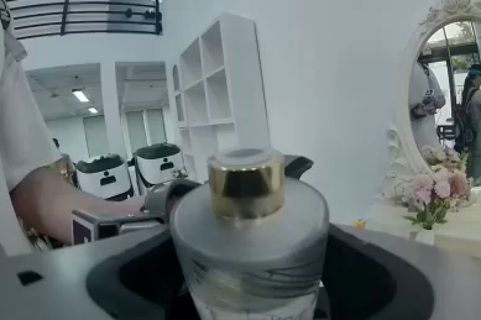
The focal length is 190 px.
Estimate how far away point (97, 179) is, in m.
1.49
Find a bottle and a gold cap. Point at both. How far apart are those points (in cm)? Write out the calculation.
Bottle: pixel (249, 236), depth ≈ 6.1 cm
Gold cap: pixel (246, 177), depth ≈ 5.9 cm
Gap in the image plane ≈ 2.2 cm
Depth gap = 6.1 - 5.9 = 0.2 cm
Straight-line distance = √(gap in the image plane² + depth gap²) = √(2.2² + 0.2²) = 2.2 cm
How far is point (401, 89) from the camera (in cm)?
52.4
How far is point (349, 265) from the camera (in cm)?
5.7
